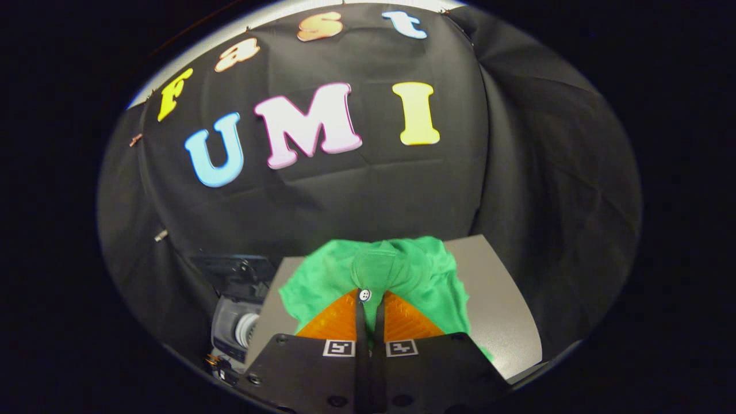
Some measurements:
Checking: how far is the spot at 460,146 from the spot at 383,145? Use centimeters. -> 32.5
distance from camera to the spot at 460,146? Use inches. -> 26.3
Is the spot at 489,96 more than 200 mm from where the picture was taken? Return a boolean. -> true
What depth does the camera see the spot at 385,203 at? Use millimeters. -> 766
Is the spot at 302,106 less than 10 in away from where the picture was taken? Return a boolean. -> false
